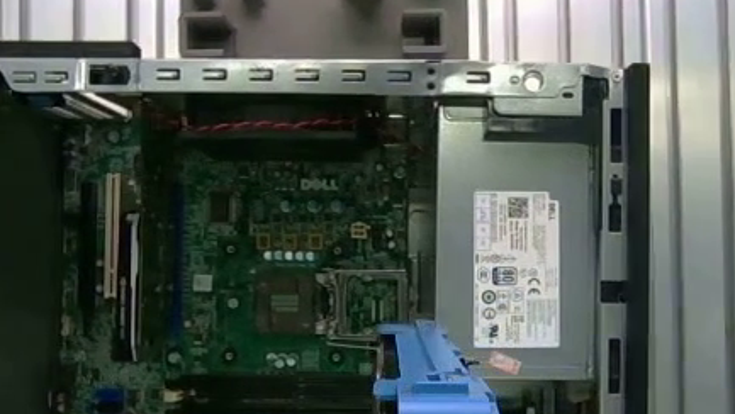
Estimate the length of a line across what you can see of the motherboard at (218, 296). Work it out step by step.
Actual span ≈ 24.6 cm
Endpoints: (61, 292), (412, 302)
Span in pixels = sqrt((412 - 61)^2 + (302 - 292)^2) = 351 px
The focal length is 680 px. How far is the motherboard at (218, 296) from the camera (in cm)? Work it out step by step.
Depth = focal length * actual span / span in pixels = 680 * 24.6 / 351 = 47.7 cm
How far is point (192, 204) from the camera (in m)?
0.472
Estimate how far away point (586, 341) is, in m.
0.333
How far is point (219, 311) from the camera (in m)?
0.471
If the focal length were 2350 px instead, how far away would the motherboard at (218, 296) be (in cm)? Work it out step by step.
Depth = focal length * actual span / span in pixels = 2350 * 24.6 / 351 = 164.7 cm
